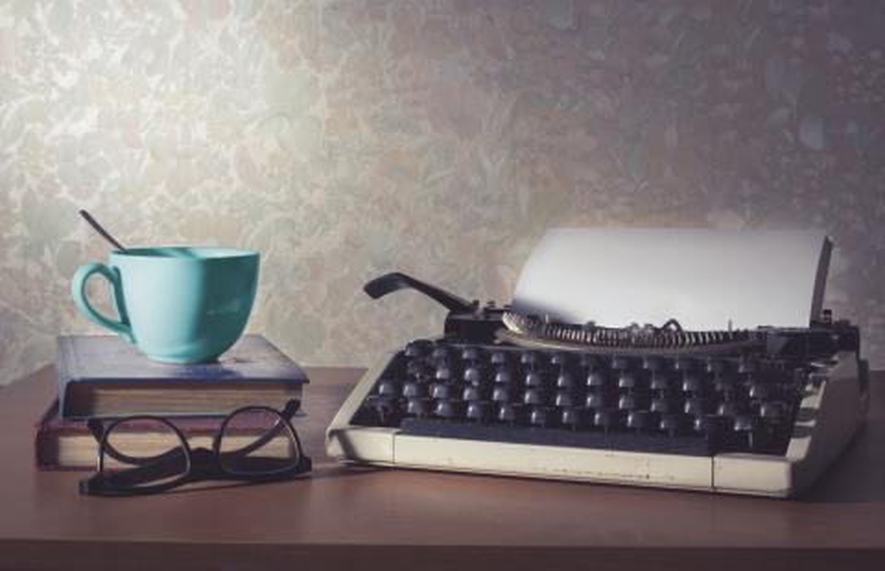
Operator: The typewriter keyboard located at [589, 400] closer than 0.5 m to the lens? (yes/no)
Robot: no
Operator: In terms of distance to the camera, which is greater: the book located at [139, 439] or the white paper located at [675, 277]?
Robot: the white paper
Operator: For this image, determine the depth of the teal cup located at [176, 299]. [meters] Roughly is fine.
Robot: approximately 1.3 m
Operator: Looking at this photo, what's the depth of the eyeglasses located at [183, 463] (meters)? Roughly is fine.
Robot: approximately 1.2 m
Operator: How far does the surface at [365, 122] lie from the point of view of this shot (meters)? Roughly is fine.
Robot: approximately 1.6 m
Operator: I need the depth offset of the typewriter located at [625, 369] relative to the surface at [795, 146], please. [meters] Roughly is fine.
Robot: approximately -0.3 m
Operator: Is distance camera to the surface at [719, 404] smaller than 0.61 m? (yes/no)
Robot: no
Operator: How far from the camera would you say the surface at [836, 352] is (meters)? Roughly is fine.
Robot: approximately 1.3 m
